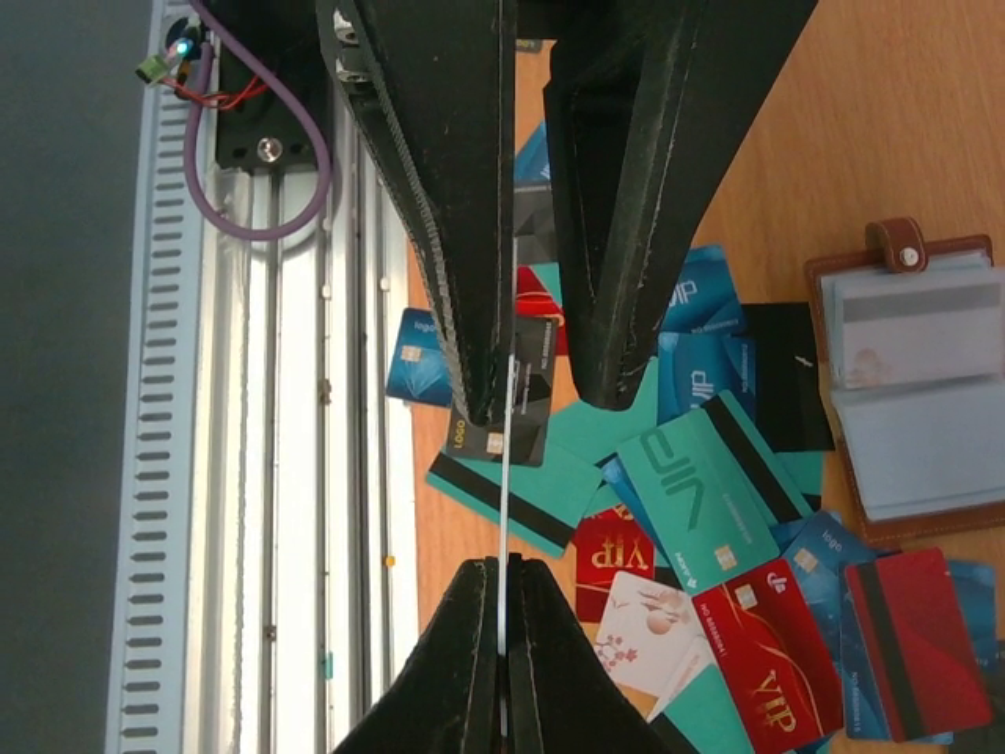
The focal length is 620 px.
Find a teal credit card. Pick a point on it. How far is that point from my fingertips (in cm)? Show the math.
Where the fingertips would meet: pixel (502, 591), depth ≈ 9.5 cm
Teal credit card: pixel (713, 487), depth ≈ 32.6 cm
Ahead = object depth - fingertip depth = 32.6 - 9.5 = 23.1 cm
Right of the fingertips ≈ 11.3 cm
Down from the fingertips ≈ 2.7 cm
Distance = √(ahead² + right² + down²) = √(23.1² + 11.3² + 2.7²) = 25.9 cm
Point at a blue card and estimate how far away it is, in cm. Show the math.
Pixel: (707, 302)
Edges: (703, 247), (703, 332)
Size in pixels = 332 - 247 = 85 px
True size ≈ 5.1 cm
Distance = focal length × true size / size in pixels = 620 × 5.1 / 85 = 37.2 cm
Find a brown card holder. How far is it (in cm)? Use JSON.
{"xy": [899, 247], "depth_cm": 32.3}
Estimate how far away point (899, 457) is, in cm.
32.2
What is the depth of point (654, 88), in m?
0.09
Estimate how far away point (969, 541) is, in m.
0.32
